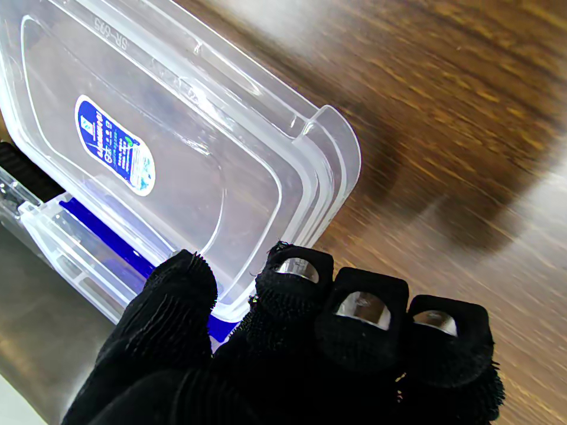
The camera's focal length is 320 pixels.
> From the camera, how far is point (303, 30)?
roughly 10.4 cm
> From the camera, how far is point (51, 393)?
roughly 47.1 cm
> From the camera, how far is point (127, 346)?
roughly 7.9 cm
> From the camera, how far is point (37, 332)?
roughly 51.1 cm
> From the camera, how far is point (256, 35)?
roughly 11.3 cm
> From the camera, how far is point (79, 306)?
roughly 55.9 cm
